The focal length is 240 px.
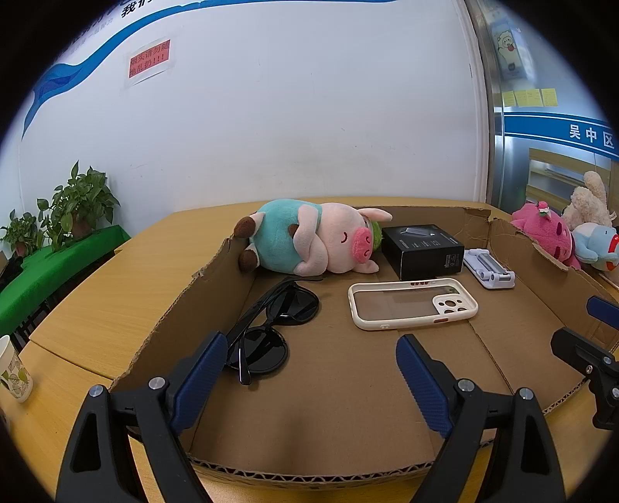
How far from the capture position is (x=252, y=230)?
0.263 m

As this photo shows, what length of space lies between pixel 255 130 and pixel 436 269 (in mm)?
753

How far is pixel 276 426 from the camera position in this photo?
13.8cm

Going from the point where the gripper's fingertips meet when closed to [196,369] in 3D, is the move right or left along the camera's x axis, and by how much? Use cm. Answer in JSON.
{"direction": "left", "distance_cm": 4.3}

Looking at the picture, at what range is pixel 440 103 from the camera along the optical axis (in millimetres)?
661

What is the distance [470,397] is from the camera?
5.9 centimetres

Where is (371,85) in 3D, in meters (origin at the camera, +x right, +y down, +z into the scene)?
(0.219, -0.656, 0.649)

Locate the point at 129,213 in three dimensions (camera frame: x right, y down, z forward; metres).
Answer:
(-0.834, -0.251, 0.841)

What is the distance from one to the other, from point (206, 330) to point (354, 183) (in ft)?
2.572

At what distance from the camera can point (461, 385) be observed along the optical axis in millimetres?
66

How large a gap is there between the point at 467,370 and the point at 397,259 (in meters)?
0.174

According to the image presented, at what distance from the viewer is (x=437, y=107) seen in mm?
670

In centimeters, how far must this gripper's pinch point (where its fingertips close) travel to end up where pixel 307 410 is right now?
7.1

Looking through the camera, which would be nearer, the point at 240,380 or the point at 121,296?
the point at 240,380

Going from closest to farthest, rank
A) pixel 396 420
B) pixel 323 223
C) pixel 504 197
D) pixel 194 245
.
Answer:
pixel 396 420, pixel 323 223, pixel 194 245, pixel 504 197

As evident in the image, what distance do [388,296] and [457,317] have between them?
8.6 centimetres

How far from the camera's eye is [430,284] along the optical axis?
0.913 ft

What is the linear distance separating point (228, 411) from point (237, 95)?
0.915m

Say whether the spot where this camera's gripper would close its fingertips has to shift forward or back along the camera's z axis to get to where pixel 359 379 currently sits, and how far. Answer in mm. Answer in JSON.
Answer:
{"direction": "forward", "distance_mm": 42}

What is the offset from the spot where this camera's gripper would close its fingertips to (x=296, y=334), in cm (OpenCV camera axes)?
(-1.4, 2.9, 9.3)

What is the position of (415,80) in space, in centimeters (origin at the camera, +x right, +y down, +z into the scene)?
(39.5, -70.8, 62.5)

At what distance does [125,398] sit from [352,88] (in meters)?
0.935

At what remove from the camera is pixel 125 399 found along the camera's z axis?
2.22 inches

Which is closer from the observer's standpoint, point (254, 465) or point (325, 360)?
point (254, 465)

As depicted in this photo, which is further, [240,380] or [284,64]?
[284,64]

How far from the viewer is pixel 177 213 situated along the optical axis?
2.679ft

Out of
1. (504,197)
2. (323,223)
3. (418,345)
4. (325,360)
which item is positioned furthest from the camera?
(504,197)
